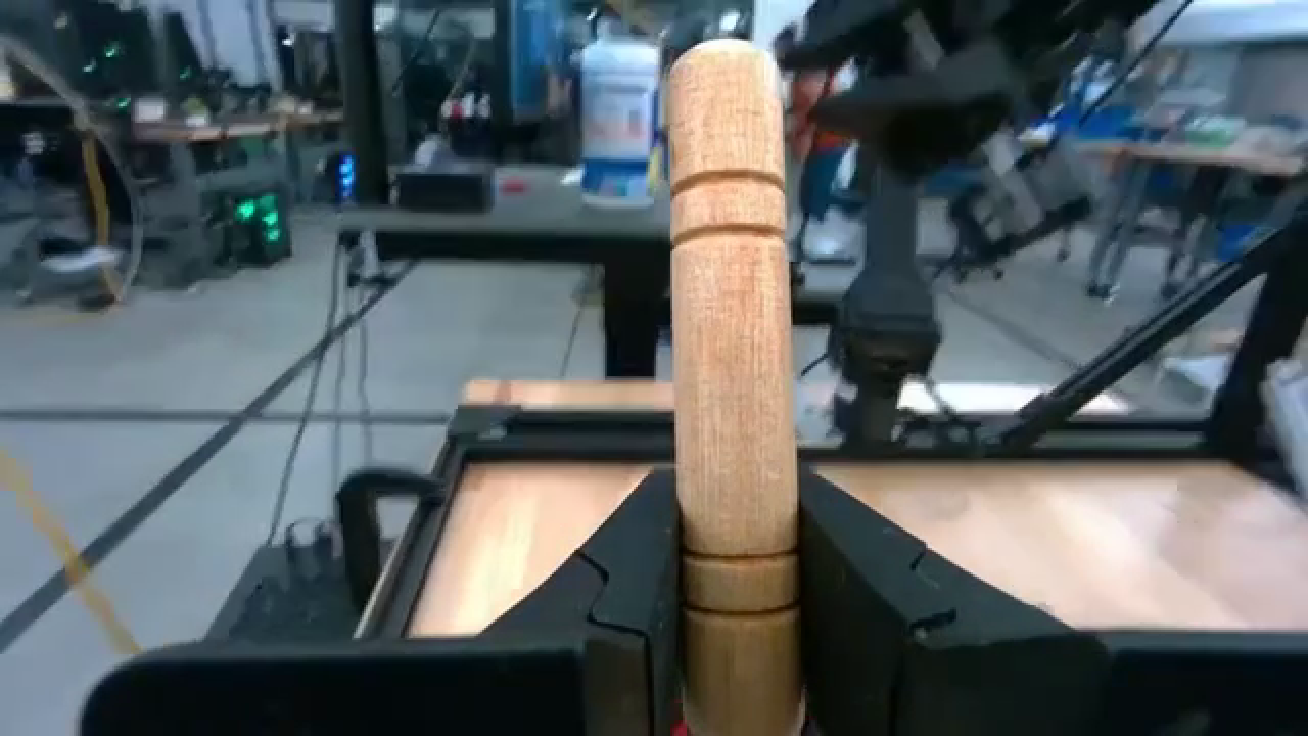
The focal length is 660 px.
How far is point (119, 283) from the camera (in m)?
3.50
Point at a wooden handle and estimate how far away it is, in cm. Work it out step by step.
Position in the image: (732, 377)
Opposite edges: (676, 390), (792, 386)
Size in pixels = √((792 − 676)² + (390 − 386)²) = 116 px
True size ≈ 1.6 cm
Distance from the camera = focal length × true size ÷ size in pixels = 660 × 1.6 ÷ 116 = 9.1 cm
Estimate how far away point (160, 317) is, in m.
3.28
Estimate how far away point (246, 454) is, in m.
2.15
